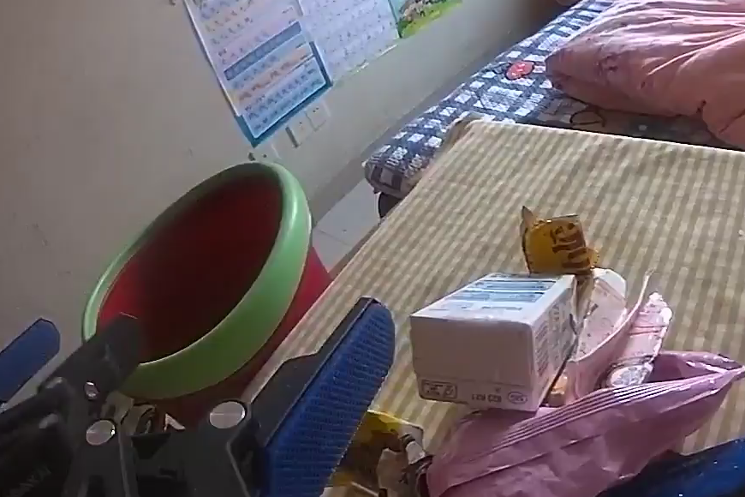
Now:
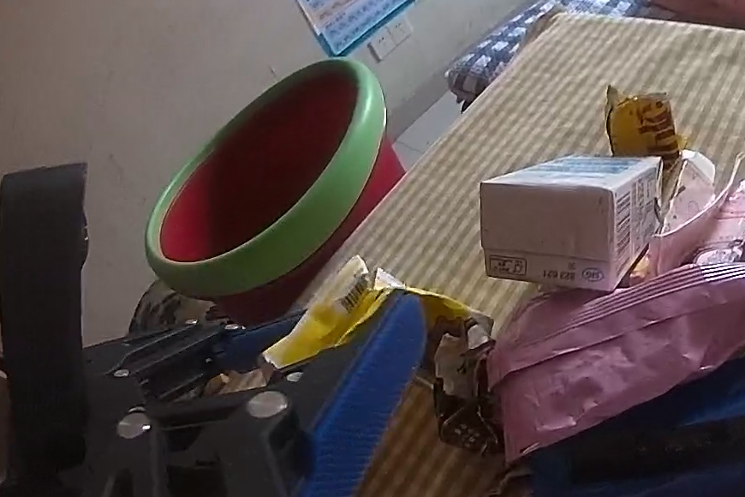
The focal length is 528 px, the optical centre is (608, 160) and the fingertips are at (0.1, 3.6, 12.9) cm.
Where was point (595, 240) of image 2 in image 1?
[517, 368]
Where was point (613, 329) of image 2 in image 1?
[539, 448]
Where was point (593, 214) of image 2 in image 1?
[514, 346]
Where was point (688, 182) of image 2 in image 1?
[600, 299]
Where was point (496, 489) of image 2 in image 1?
out of view
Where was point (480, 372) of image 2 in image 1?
[421, 484]
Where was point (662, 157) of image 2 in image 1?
[575, 274]
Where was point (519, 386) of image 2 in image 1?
out of view
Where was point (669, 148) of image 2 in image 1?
[581, 265]
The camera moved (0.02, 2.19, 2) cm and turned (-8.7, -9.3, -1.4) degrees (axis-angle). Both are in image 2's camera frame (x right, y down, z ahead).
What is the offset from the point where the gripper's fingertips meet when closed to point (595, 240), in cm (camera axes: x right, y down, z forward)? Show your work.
Same point in image 1: (517, 368)
Lens distortion: too large to triangulate
Depth: about 18.3 cm
Right of the camera = (x - centre x) * depth / focal length = (595 - 608) * 18.3 / 528 = -0.5 cm
Down from the camera = (y - centre y) * depth / focal length = (240 - 160) * 18.3 / 528 = 2.8 cm
From the fingertips = (right, down, depth) - fingertips = (-0.5, 2.8, 18.3) - (0.1, 3.6, 12.9) = (-0.6, -0.8, 5.4) cm
Is that point where the fingertips would close? no
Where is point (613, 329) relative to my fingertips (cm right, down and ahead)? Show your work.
Same point in image 1: (539, 448)
Lens distortion: too large to triangulate
Depth: about 15.9 cm
Right of the camera: about 0.1 cm
Down from the camera: about 5.3 cm
From the fingertips = (right, down, depth) - fingertips = (0.1, 5.3, 15.9) - (0.1, 3.6, 12.9) = (0.0, 1.7, 3.0) cm
Is that point where the fingertips would close? no
